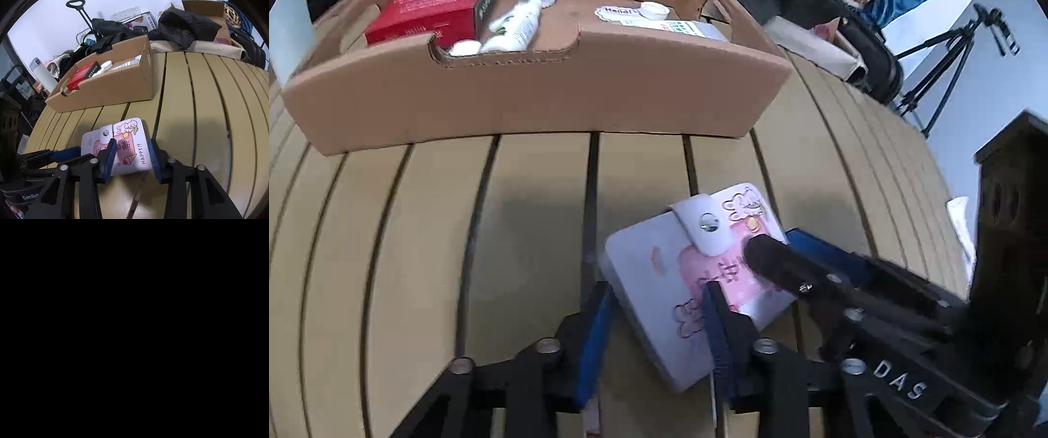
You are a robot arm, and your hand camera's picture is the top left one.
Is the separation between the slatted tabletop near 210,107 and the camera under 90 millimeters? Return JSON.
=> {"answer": false}
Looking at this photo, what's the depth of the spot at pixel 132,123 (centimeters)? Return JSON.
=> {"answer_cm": 14.2}
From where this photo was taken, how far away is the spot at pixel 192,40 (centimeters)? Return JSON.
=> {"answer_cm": 22.0}
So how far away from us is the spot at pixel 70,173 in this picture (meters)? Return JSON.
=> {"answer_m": 0.061}
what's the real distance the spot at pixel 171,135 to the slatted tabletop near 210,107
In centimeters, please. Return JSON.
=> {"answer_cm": 8.0}
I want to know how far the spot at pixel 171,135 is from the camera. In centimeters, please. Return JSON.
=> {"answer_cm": 13.1}
